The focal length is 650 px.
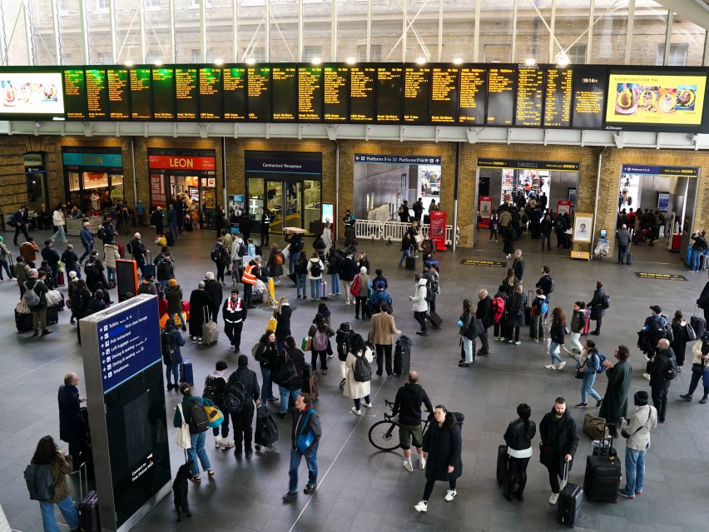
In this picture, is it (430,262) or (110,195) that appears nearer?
(430,262)

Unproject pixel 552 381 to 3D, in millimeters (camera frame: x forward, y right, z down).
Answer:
(12127, 3701, 2156)

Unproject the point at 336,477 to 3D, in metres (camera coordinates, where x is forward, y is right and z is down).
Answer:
(8.84, -0.24, 2.86)

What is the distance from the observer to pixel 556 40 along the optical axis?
21931mm

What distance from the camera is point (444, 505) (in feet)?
26.9

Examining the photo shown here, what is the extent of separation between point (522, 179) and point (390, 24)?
1423 centimetres

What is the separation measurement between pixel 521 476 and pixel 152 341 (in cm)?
495

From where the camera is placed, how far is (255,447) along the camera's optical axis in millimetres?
9515

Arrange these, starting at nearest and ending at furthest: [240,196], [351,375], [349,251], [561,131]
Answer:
[351,375] < [349,251] < [561,131] < [240,196]

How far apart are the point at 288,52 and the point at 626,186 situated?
18.2 meters

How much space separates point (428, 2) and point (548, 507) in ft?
62.9

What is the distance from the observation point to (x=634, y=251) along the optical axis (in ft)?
79.6

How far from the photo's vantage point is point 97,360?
7.11 meters

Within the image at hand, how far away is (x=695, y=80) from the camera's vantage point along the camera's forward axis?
19.3 m

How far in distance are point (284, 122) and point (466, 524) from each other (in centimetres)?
1703

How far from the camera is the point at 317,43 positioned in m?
24.1

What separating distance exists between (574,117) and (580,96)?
64 centimetres

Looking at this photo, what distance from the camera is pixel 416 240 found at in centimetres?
2118

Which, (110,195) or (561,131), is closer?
(561,131)

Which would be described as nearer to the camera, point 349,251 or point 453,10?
point 349,251

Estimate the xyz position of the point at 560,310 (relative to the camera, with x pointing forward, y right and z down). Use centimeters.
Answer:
(1241, 393, 84)

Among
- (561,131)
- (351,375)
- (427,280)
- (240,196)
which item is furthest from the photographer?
(240,196)

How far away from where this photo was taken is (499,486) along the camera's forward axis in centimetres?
860
